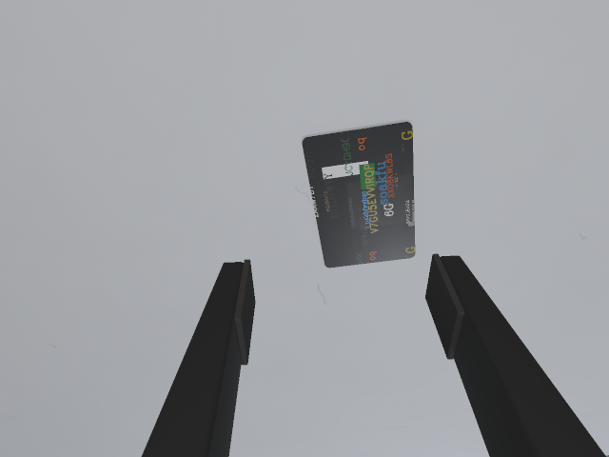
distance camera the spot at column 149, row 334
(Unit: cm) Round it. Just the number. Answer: 30
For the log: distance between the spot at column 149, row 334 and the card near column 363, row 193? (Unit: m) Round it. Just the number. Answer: 0.18
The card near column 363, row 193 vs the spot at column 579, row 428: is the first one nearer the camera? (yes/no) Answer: No.
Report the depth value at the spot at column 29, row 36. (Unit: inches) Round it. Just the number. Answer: 7
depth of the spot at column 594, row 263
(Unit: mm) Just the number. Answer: 257
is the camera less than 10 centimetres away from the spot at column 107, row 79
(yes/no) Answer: No.
